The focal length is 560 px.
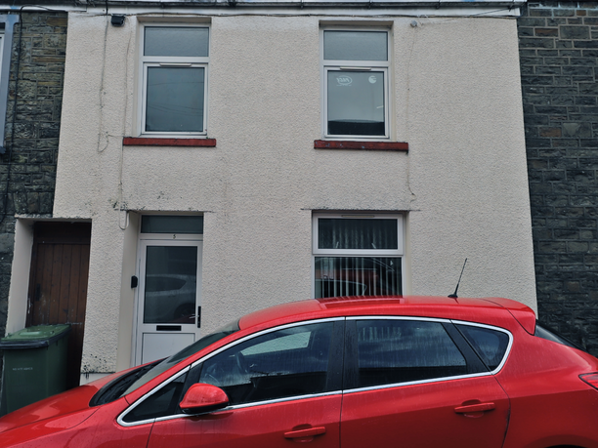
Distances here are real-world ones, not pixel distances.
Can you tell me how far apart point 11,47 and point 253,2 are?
10.7 ft

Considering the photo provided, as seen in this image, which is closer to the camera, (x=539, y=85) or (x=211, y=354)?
(x=211, y=354)

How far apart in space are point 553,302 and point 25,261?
6757mm

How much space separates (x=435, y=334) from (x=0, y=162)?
19.7 ft

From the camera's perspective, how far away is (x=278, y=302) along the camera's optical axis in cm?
695

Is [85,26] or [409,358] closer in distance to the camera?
[409,358]

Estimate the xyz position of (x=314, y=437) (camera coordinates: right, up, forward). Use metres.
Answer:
(0.08, -1.16, 3.07)

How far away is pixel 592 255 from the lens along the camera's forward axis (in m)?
7.34

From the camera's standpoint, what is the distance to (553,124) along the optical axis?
751cm

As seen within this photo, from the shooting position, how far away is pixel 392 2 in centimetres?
746

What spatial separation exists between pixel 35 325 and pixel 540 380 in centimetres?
618

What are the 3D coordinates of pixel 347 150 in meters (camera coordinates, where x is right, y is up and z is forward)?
(0.62, 0.95, 7.24)

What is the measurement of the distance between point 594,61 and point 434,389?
6.31m

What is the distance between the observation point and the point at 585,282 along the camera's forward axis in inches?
287

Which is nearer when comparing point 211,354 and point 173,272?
point 211,354

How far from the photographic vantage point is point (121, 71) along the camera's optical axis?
7231 mm

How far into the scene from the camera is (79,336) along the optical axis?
7.19 meters

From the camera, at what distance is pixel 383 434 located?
10.2 feet

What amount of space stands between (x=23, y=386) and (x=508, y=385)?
5110 mm

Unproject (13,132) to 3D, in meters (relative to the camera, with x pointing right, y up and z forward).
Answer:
(-3.70, 1.19, 7.04)

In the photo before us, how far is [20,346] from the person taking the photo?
5995 mm
